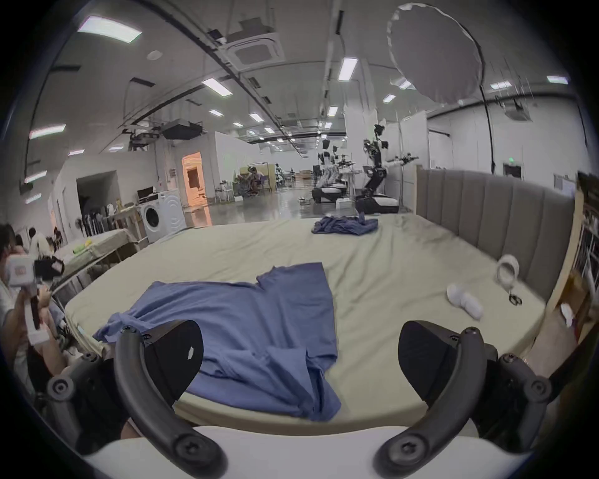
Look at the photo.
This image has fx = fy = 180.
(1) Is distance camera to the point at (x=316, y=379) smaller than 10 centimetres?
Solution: no
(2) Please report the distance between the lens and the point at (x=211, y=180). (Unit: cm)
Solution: The depth is 675.6 centimetres.
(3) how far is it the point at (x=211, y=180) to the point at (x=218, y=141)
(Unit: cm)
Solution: It's about 171.4 centimetres.
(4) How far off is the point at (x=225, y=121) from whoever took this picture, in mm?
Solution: Somewhere near 6500 millimetres.
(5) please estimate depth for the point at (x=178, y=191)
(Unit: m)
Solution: The camera is 2.680 metres from the point at (x=178, y=191).
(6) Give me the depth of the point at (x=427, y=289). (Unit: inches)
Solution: Maybe 16.2 inches.
